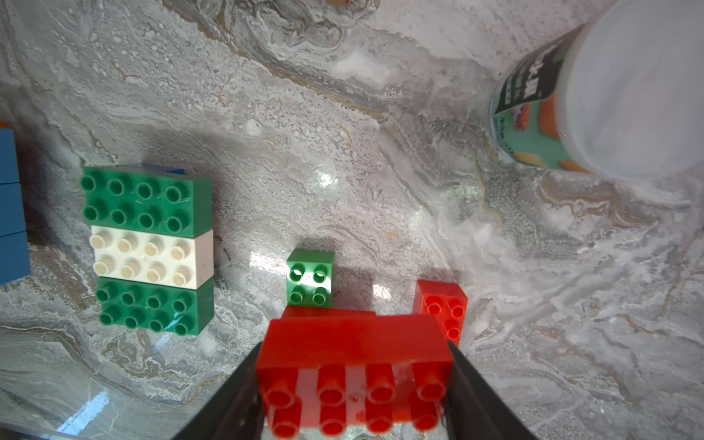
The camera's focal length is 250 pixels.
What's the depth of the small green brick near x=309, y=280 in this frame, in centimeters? Estimated at 17.2 centimeters.
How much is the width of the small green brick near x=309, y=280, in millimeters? I'd say 31 millimeters.
